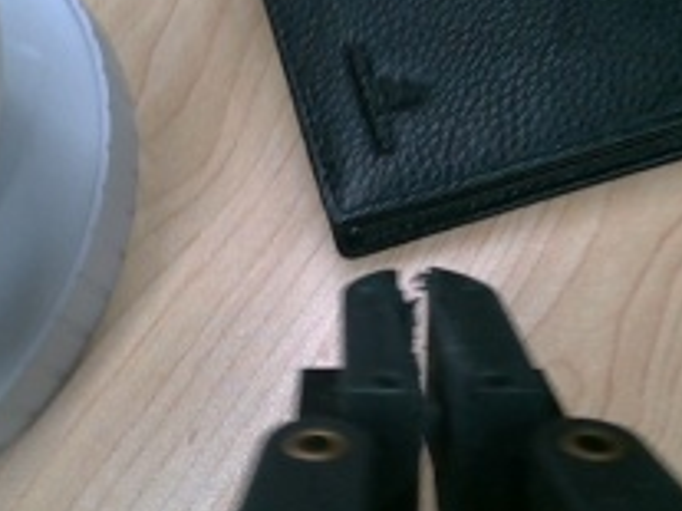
Which of these is closer to the viewer: the spot at pixel (x=143, y=47) or the spot at pixel (x=34, y=318)?

the spot at pixel (x=34, y=318)

Distance of the spot at pixel (x=34, y=318) relative to the spot at pixel (x=143, y=47)?

~7.6 centimetres

What depth does the camera see the spot at pixel (x=522, y=21) at?

~15.7 centimetres

How far away from the viewer does the spot at pixel (x=258, y=506) sit?

~6.3 centimetres

What's the depth to the spot at pixel (x=288, y=417)?

~14.7 centimetres

i need the depth for the spot at pixel (x=502, y=37)

~15.6 centimetres

Estimate the camera's range to the spot at pixel (x=449, y=321).

~9.0 centimetres

I'm wondering how far the spot at pixel (x=288, y=417) is from the spot at pixel (x=522, y=21).

~9.8 centimetres

